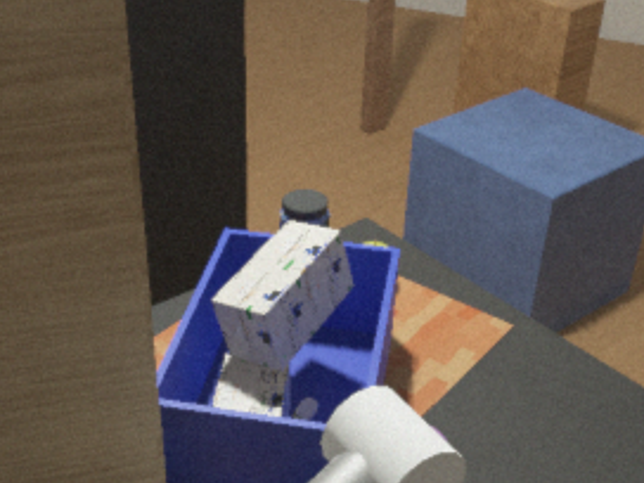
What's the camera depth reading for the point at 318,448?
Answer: Maybe 32.3 in.
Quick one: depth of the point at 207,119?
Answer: Roughly 58.1 in.
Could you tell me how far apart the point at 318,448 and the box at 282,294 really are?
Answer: Around 6.2 in.
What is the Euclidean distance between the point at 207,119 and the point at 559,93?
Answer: ~61.1 in
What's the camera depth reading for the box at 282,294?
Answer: It's 35.7 in away.
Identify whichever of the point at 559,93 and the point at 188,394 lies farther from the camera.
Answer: Farther: the point at 559,93
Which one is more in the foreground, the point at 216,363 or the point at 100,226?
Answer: I'd say the point at 100,226.
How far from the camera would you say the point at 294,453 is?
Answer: Roughly 32.7 in from the viewpoint.
